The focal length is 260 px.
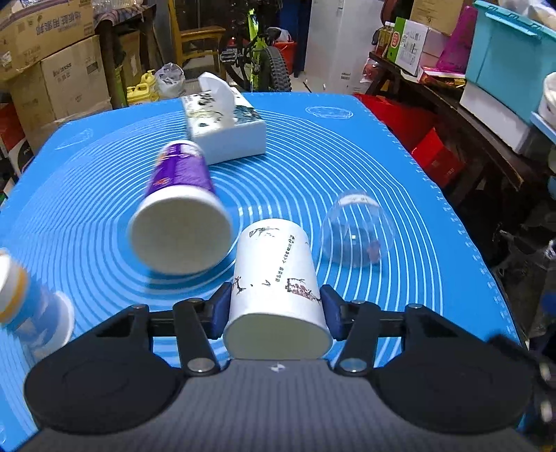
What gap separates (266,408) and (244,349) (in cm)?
7.3

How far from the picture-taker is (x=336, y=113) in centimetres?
43.5

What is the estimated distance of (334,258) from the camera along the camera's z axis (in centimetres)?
23.1

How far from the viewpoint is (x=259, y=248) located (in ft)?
0.475

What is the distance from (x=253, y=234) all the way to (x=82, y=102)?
3.581 feet

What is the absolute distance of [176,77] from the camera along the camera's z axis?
1427 millimetres

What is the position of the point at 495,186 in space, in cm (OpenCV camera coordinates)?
(65.0, -12.0, 57.0)

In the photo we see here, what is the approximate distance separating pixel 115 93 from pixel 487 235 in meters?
1.625

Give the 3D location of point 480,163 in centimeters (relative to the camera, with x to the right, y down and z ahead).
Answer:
(52.4, -16.5, 50.9)

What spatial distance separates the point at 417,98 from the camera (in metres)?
0.913

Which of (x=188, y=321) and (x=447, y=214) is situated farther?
(x=447, y=214)

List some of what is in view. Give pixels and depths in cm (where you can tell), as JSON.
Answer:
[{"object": "clear plastic cup", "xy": [356, 231]}, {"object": "purple cup", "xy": [179, 209], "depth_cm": 16.6}, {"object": "white paper cup", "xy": [278, 282], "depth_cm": 12.0}]

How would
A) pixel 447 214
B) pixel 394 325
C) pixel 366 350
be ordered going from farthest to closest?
1. pixel 447 214
2. pixel 394 325
3. pixel 366 350

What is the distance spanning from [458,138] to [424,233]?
70.9 centimetres

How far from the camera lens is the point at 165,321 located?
0.289 ft

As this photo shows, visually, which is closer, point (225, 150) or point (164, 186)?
point (164, 186)

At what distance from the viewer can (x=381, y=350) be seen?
0.577ft

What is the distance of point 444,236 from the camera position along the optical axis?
0.258m
